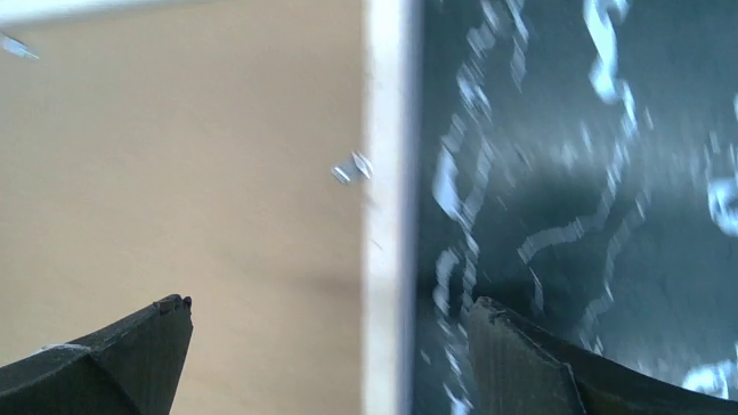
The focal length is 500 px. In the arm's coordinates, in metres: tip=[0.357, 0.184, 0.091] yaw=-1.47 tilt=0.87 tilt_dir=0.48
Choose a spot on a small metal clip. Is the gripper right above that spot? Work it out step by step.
Small metal clip: pixel (355, 170)
Spot straight below the gripper: (400, 276)
Offset right in the picture: about -0.021 m
Offset up in the picture: about 0.046 m
Picture right, in the arm's axes = (cos(yaw), sin(yaw)) = (cos(-1.47), sin(-1.47)) = (0.101, -0.995)
Picture up, in the arm's axes = (-sin(yaw), cos(yaw)) = (0.995, 0.101)
Move = offset right * picture right + offset up * picture up = -0.021 * (0.101, -0.995) + 0.046 * (0.995, 0.101) = (0.044, 0.026) m
Goal = tip + move = (0.357, 0.184) + (0.044, 0.026) = (0.401, 0.210) m
Length of the move = sqrt(0.044^2 + 0.026^2) = 0.051 m
Lined up (within 0.02 m)? 0.051 >= 0.02, so no
